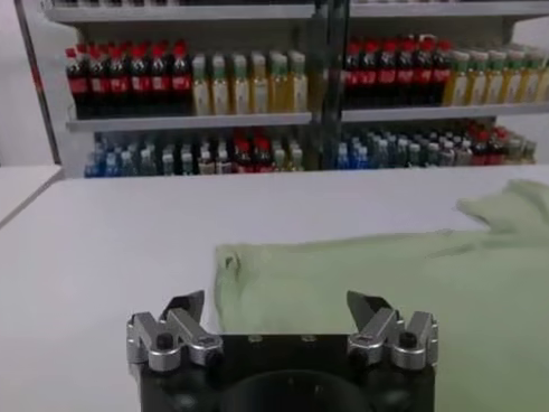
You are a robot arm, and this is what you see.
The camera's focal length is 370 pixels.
Q: Need the closer of the surface at column 22, row 197 and the shirt seen at column 431, row 291 to the camera.
A: shirt seen at column 431, row 291
Q: Check whether the distance from the camera to the table seen at column 62, row 258 exceeds 20cm.
A: yes
Q: Is the surface at column 419, row 151 out past 400cm from the camera?
A: no
Q: Judging from the image, how far is the surface at column 315, row 249 from the shirt seen at column 431, row 291, in centimeters? Leave out the unit.
A: 12.4
Q: What depth does the camera see the surface at column 150, row 48 at, in centimeters? Leave out the unit.
A: 129.9
Q: Given the surface at column 315, row 249 and the surface at column 29, row 22, return the one closer to the camera.
A: surface at column 315, row 249
Q: Tell me the distance from the viewpoint to the surface at column 532, row 222. Use centimeters. Leave out the unit.
A: 49.4
